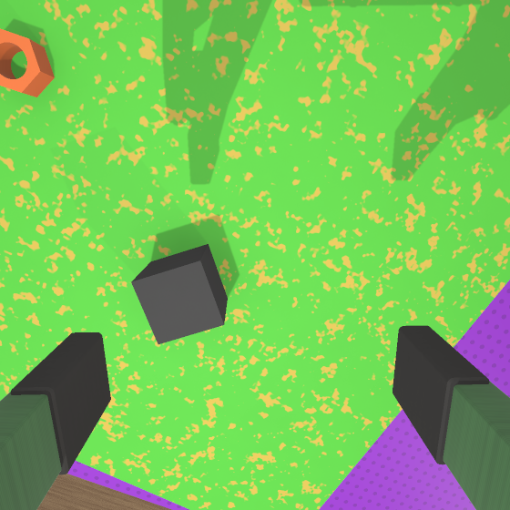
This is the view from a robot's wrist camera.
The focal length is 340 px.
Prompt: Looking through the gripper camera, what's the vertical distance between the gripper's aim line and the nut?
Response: Up: 10.7 centimetres.

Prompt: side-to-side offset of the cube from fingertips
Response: Left: 3.6 centimetres.

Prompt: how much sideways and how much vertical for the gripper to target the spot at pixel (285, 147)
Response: Right: 2.1 centimetres / up: 6.9 centimetres.

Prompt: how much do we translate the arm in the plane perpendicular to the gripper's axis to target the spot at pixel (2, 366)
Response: Left: 16.6 centimetres / down: 7.2 centimetres.

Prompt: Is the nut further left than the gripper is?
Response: Yes.

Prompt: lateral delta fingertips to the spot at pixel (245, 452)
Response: Left: 0.4 centimetres.

